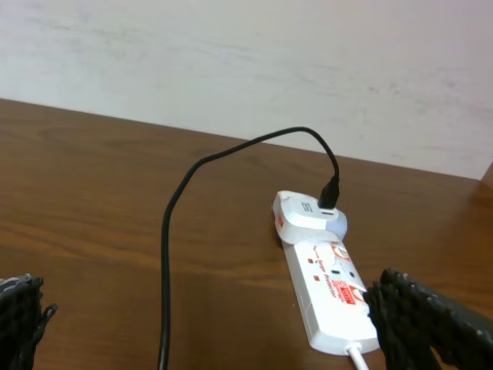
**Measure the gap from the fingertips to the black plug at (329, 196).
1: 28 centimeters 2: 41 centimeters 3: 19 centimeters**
1

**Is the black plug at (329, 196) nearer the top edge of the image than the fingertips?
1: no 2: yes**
2

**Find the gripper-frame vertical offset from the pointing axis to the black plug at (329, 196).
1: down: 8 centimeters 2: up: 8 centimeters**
1

